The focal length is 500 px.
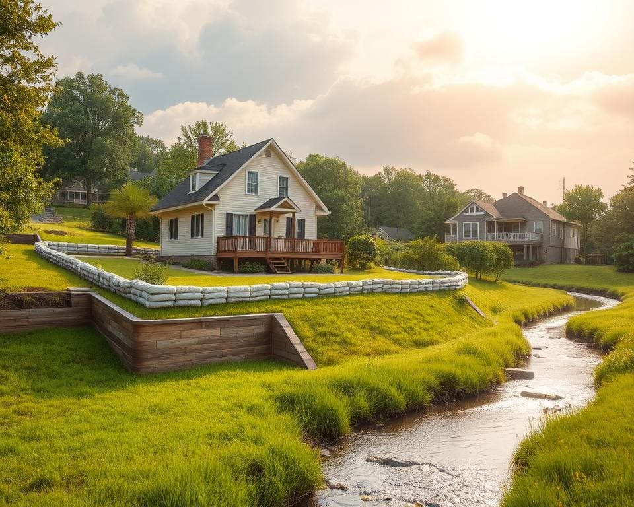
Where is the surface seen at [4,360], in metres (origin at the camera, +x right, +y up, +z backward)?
(-6.30, -2.15, -10.02)

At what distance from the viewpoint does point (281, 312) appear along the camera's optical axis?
1308 cm

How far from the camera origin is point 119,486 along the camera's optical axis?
5797 millimetres

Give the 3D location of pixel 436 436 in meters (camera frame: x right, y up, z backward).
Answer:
(2.12, -3.26, -8.84)

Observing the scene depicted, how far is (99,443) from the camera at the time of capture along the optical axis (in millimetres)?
6871

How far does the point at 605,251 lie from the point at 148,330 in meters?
60.1

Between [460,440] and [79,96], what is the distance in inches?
2724

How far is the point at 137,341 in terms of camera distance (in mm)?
10102

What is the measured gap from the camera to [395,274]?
27.1 meters

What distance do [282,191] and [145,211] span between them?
8.48m

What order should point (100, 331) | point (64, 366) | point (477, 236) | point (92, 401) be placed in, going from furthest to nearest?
point (477, 236), point (100, 331), point (64, 366), point (92, 401)

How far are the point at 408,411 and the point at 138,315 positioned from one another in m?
6.19

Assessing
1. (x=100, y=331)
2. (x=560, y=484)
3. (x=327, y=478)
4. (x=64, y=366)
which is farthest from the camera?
(x=100, y=331)

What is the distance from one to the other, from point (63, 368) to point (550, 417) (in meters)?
9.32

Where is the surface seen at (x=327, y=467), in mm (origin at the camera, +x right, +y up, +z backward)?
(167, -3266, -7598)

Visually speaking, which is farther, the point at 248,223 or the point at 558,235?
the point at 558,235

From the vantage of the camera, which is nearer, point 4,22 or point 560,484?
point 560,484

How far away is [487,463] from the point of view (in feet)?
25.4

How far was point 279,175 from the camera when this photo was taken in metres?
29.3

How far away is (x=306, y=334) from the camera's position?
12.7 metres

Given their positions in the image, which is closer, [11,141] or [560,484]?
[560,484]

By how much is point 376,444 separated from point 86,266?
11.9 meters

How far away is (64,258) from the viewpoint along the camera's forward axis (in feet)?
63.1
